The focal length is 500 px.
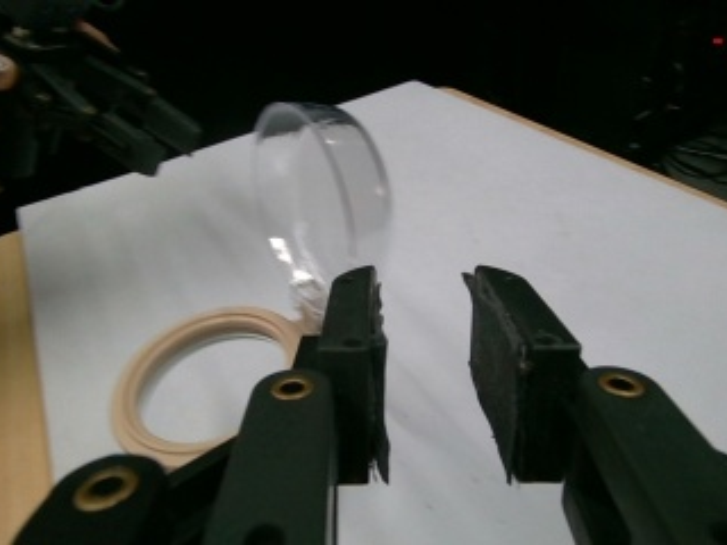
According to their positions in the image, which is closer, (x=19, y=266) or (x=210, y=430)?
(x=210, y=430)

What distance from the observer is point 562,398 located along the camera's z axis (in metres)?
0.072

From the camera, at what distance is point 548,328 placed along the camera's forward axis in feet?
0.250

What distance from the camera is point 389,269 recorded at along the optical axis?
1.242 ft

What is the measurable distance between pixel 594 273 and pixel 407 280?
0.136 metres

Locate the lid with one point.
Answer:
(321, 205)

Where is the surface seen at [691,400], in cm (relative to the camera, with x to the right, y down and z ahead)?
(18.3, 7.2, 26.7)

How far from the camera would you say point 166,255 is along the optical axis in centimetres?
41.9

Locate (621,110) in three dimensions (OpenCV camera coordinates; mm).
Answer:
(717, -452, 1338)

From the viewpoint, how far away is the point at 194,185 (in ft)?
1.655

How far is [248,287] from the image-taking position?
38.0 centimetres

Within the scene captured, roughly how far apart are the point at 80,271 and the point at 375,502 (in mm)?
315

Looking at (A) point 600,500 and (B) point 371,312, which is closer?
(A) point 600,500

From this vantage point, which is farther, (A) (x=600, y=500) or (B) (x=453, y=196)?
(B) (x=453, y=196)

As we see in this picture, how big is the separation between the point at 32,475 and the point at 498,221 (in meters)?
0.359

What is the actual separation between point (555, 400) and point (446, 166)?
436 mm

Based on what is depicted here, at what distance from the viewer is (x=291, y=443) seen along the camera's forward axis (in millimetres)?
59

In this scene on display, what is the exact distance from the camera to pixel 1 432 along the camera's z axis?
0.986 feet
